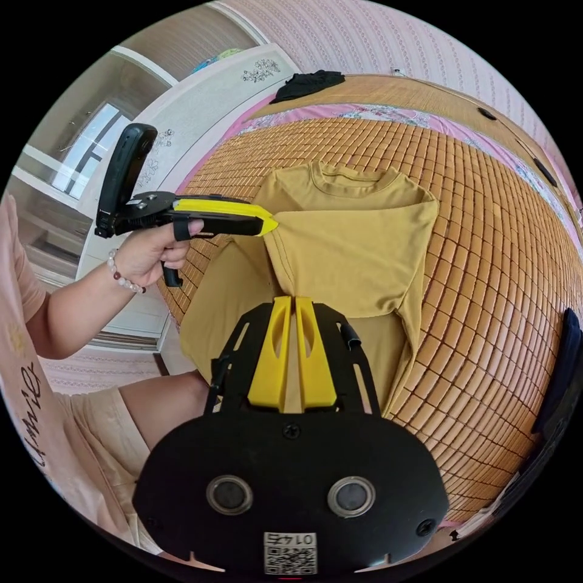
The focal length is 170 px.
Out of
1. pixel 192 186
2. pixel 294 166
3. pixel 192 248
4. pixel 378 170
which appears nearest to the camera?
pixel 378 170

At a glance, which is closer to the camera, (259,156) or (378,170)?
(378,170)

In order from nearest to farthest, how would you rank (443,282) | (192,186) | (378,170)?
(443,282) → (378,170) → (192,186)

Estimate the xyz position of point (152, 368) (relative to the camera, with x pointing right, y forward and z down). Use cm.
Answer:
(-119.3, 106.8, 61.0)

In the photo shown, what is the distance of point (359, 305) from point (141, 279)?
0.289m

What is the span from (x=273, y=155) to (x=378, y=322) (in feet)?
1.777

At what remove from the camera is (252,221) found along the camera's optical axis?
16.3 centimetres

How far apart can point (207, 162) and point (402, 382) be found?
112.0cm

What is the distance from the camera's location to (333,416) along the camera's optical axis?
0.153ft

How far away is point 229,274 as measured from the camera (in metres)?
0.349

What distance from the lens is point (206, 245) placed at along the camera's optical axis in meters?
0.420

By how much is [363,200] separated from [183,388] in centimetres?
59.7

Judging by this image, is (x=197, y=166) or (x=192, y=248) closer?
(x=192, y=248)

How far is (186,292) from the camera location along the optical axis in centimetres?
41.0

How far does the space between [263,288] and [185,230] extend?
0.177 m

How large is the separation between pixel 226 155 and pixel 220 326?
77.0 centimetres

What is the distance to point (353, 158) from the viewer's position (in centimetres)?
30.1

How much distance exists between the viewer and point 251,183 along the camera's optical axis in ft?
1.352

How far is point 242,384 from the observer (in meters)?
0.062

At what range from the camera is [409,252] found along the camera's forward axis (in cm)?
20.6

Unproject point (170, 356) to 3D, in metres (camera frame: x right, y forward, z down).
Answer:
(-1.099, 1.244, 0.545)

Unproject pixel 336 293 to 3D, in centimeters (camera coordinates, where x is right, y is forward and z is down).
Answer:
(5.7, 21.9, -0.4)

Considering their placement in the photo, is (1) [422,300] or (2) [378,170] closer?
(1) [422,300]
